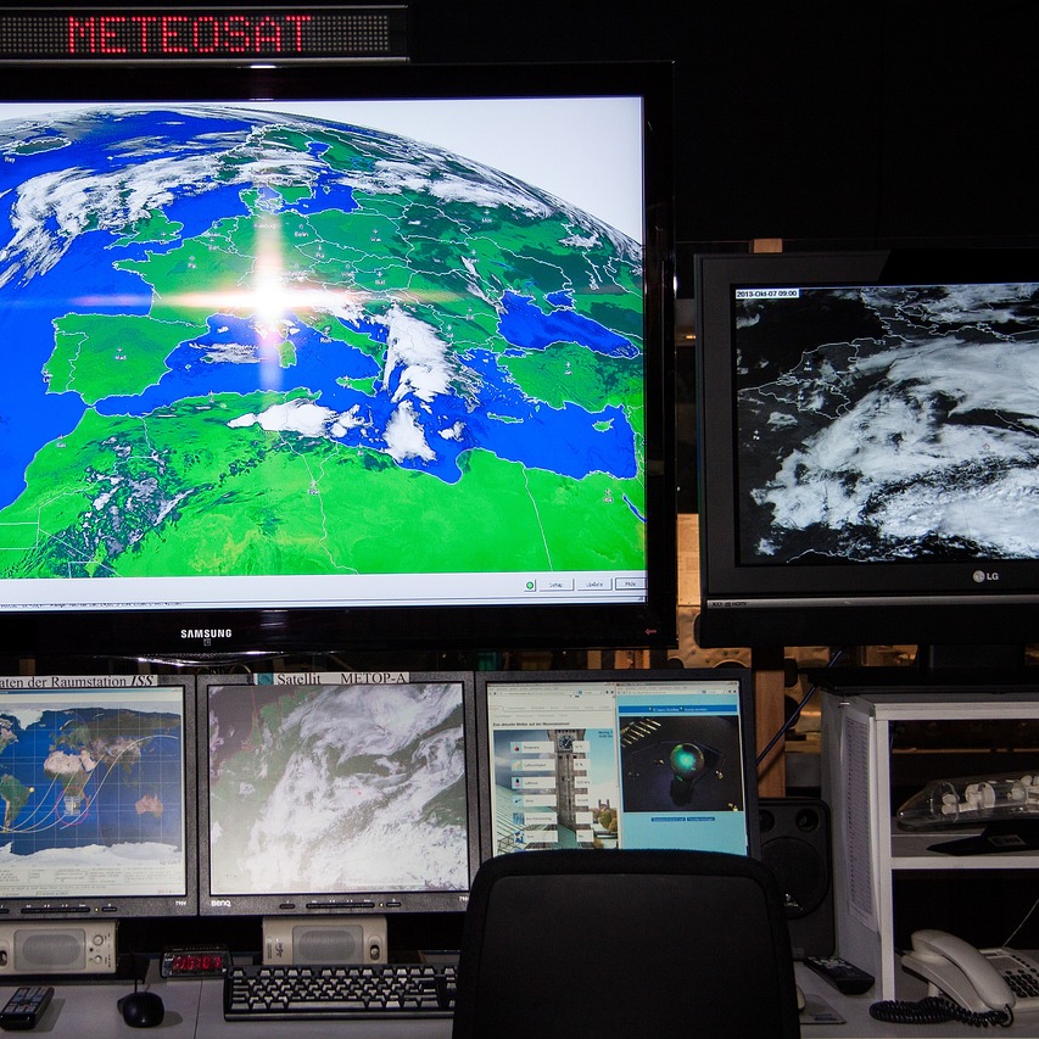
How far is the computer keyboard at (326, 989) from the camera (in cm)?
171.8
